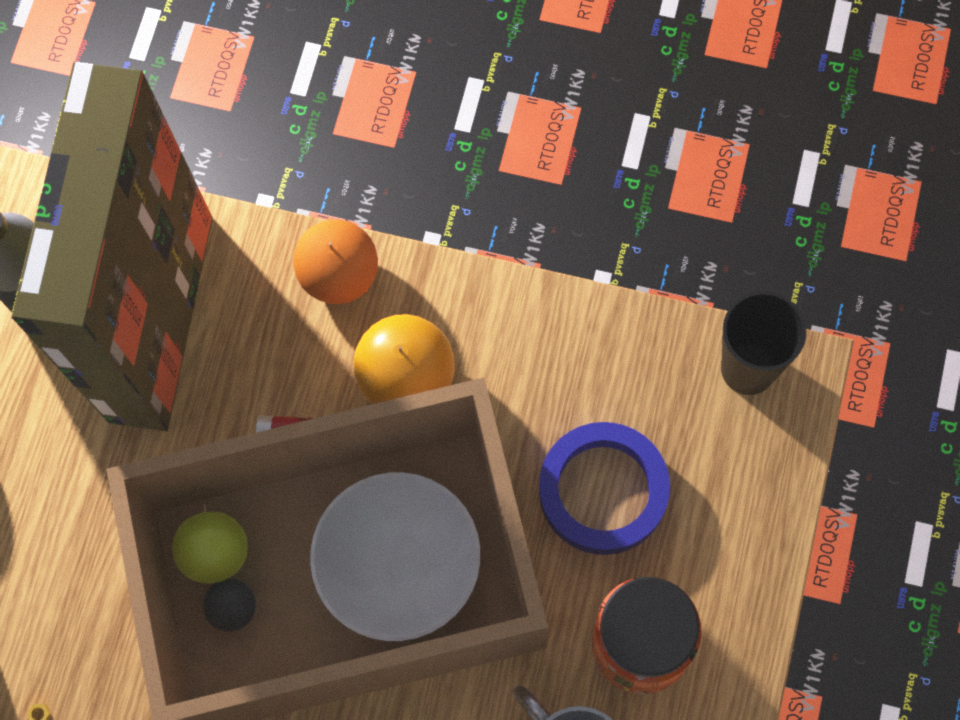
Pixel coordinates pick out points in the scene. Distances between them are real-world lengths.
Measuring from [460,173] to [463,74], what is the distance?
0.471ft

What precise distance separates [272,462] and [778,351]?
1.404ft

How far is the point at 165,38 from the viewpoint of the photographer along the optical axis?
2306mm

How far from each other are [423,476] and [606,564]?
0.169 meters

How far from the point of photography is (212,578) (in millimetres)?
1351

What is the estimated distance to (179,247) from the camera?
139.9 centimetres

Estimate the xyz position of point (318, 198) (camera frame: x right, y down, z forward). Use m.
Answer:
(-0.212, -0.212, 2.231)

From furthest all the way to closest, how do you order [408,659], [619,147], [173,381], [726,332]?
[619,147], [173,381], [726,332], [408,659]

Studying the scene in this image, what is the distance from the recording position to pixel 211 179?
7.360 ft

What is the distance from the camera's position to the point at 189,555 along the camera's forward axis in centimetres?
133.9

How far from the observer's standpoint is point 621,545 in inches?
54.30

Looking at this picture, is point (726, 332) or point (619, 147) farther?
point (619, 147)

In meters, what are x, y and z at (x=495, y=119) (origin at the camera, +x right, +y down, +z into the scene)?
(0.021, -0.319, 2.257)

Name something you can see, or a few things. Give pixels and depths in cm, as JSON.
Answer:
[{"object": "bowl", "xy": [395, 556], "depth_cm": 139.9}]

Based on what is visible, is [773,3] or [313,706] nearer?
[313,706]

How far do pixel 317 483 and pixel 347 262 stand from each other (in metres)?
0.186

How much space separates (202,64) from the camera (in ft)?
7.523

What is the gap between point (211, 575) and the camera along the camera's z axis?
134.7 centimetres
